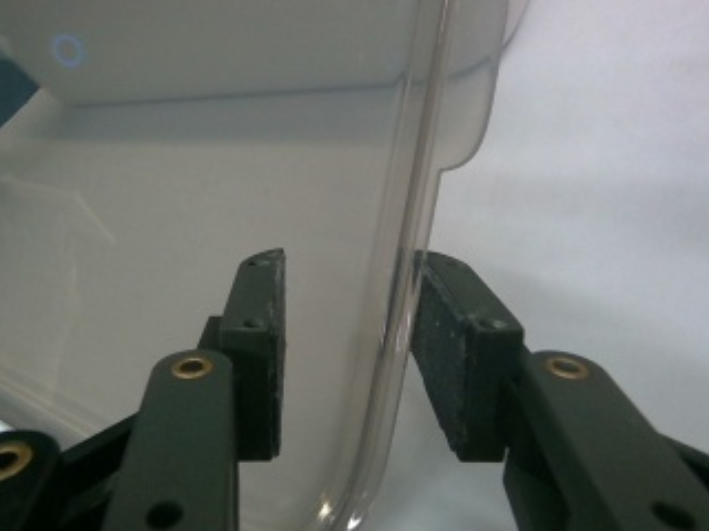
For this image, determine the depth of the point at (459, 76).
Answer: about 17.6 centimeters
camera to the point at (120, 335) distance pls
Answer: about 17.9 centimeters
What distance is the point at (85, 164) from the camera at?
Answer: about 24.8 centimeters
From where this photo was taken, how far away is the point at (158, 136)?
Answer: about 23.4 centimeters
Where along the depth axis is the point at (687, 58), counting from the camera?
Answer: about 15.2 centimeters
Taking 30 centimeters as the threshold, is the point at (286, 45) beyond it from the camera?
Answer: no
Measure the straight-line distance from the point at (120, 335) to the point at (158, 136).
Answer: about 10.8 centimeters
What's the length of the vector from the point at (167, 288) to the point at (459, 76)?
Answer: about 13.4 centimeters
